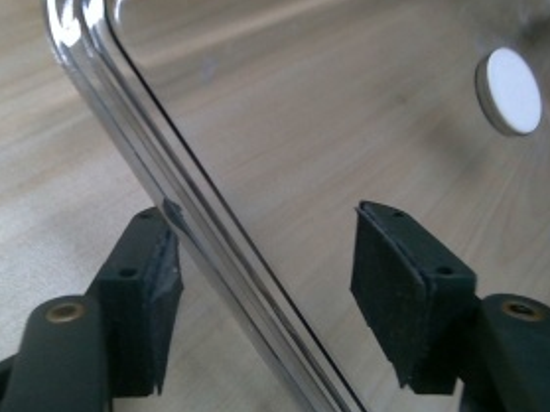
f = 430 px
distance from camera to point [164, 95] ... 14 cm
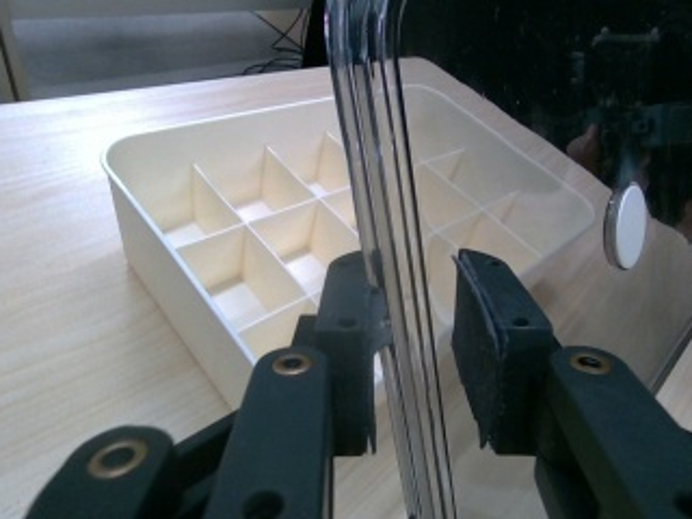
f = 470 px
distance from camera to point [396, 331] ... 9 cm
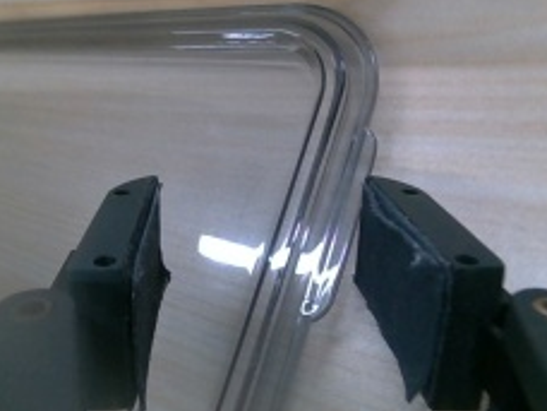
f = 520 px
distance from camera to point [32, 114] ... 18 cm
